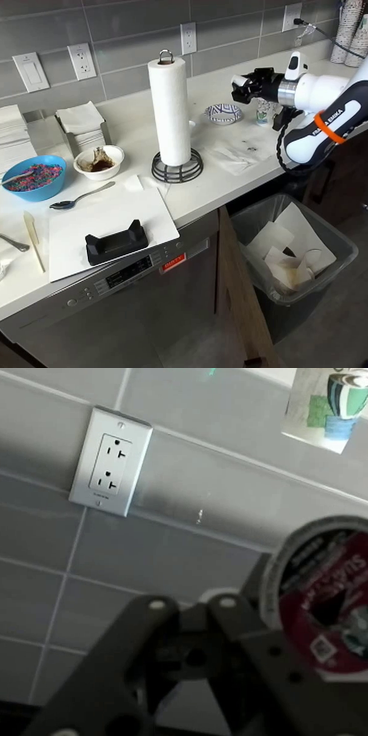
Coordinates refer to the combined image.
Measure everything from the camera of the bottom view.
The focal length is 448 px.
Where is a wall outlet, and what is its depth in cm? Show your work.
Pixel: (110, 461)
Opposite edges: (97, 508), (123, 414)
Span in the image = √((123 - 97)² + (508 - 414)²) = 98 px
Actual span ≈ 11.6 cm
Distance = focal length × actual span / span in the image = 448 × 11.6 / 98 = 53.0 cm
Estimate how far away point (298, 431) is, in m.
0.399
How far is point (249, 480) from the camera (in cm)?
57.0
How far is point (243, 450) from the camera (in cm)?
55.8
